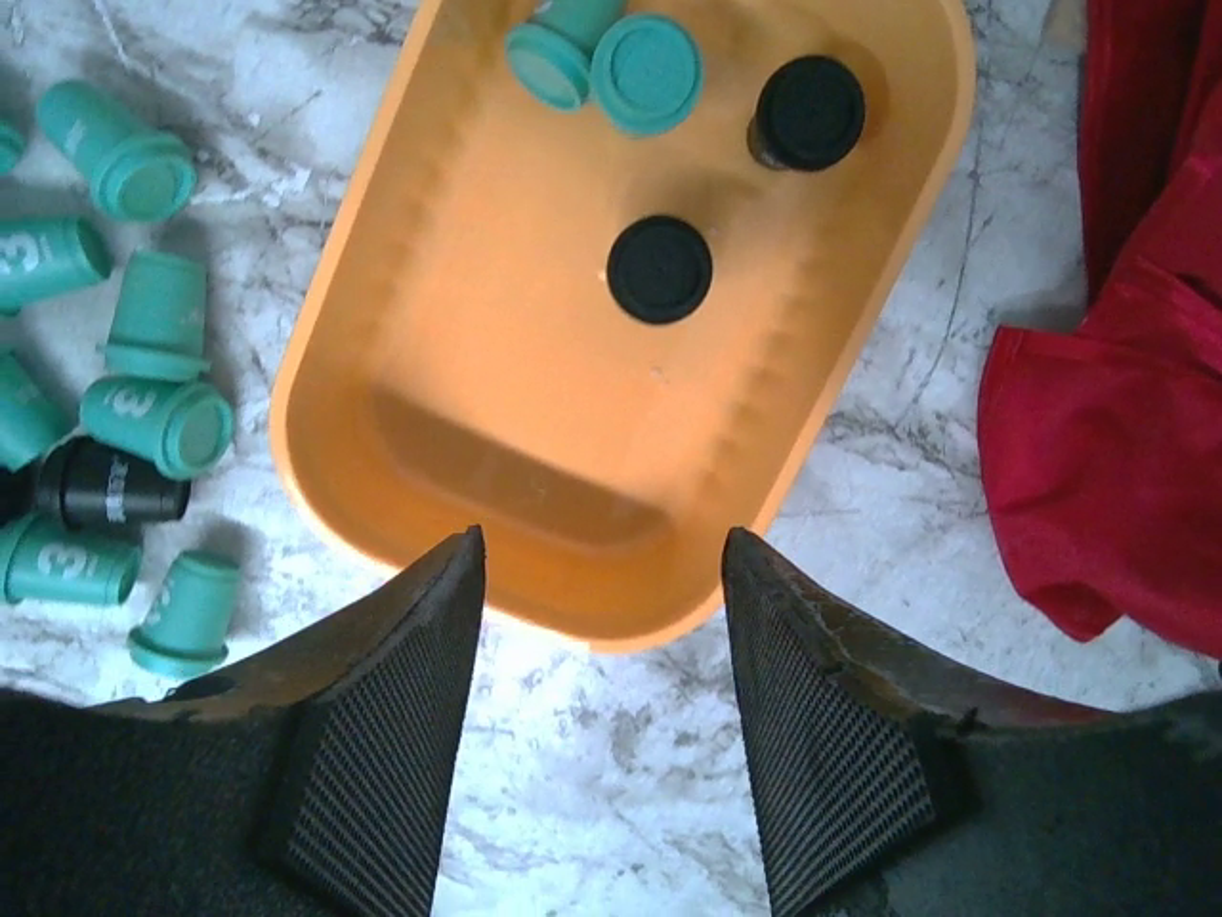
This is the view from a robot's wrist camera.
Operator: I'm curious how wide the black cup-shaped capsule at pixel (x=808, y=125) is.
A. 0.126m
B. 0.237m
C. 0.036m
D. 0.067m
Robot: C. 0.036m
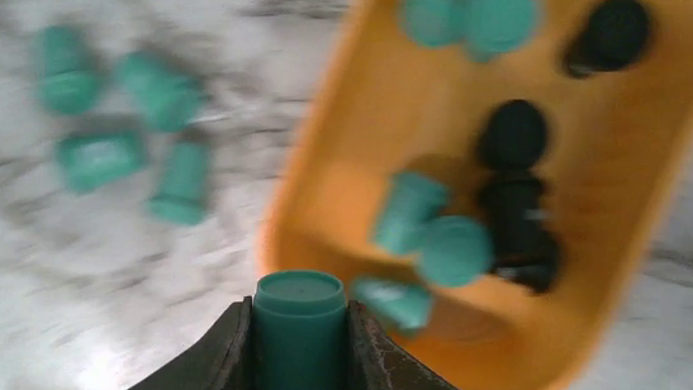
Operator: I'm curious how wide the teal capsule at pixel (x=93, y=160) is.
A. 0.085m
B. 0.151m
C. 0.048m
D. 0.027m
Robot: D. 0.027m
